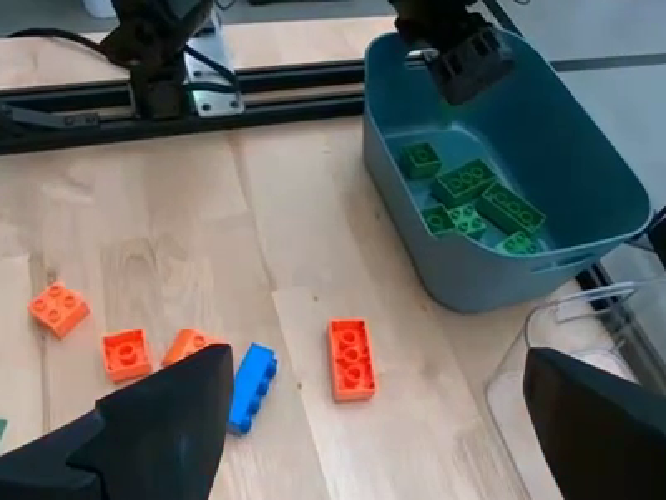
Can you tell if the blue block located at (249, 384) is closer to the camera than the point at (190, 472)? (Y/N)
N.

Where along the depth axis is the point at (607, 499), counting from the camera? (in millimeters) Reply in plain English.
Along the camera's viewing axis, the point at (607, 499) is 79 mm out.

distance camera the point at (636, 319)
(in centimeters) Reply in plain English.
From where the picture was taken, the point at (636, 319) is about 49 cm away.

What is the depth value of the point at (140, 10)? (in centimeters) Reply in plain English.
The distance between the lens and the point at (140, 10) is 47 cm.

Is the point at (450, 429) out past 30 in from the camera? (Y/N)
N.

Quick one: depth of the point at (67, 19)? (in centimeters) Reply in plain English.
The point at (67, 19) has a depth from the camera of 194 cm.

